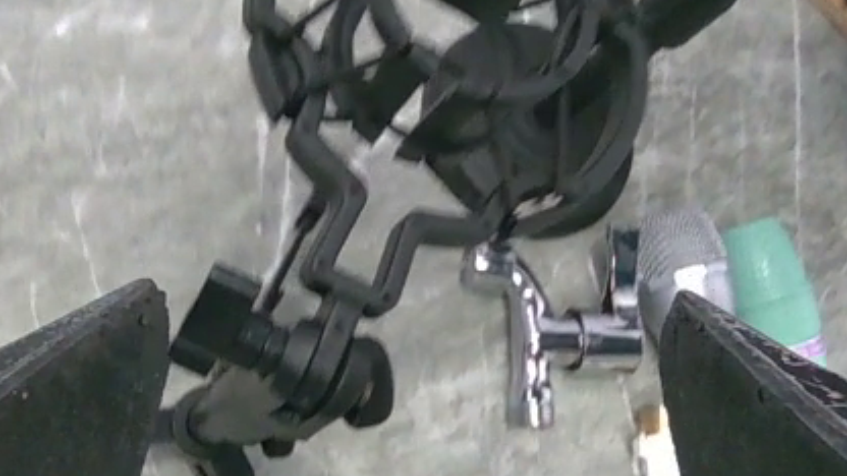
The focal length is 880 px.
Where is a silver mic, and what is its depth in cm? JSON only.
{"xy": [683, 255], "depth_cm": 39.2}
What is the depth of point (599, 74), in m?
0.203
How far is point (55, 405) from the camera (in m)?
0.105
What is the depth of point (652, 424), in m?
0.393
